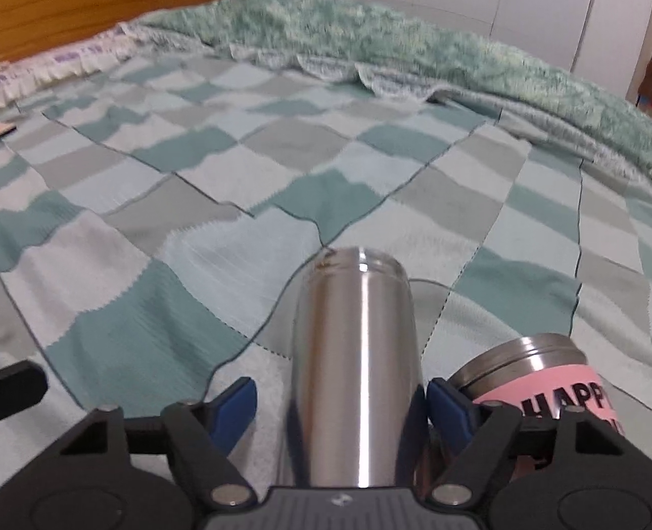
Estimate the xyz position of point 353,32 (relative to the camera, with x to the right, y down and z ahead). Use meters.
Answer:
(0.062, -0.610, 0.847)

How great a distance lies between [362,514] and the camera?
0.049 m

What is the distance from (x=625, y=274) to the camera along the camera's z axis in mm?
324

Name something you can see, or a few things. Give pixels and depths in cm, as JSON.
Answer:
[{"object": "pink label", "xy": [540, 381], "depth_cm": 12.0}, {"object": "steel cup", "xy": [355, 365], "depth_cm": 12.4}, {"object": "checked blanket", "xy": [201, 214], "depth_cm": 30.6}]

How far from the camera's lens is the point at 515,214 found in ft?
1.249

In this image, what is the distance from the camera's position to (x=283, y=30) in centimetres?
86.9

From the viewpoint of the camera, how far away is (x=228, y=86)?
2.109 ft

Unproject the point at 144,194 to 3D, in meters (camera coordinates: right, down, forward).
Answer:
(-0.172, -0.068, 0.323)

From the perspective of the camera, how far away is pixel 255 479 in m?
0.138

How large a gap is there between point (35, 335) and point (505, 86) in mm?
831

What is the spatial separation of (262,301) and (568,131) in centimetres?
68.3

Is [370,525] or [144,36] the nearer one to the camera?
[370,525]

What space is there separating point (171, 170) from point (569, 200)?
511 millimetres

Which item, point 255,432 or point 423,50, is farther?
point 423,50

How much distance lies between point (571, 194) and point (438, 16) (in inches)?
64.73

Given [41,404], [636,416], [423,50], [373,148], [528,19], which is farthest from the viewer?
[528,19]

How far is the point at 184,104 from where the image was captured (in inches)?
21.48

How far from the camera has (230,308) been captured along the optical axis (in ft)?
0.730
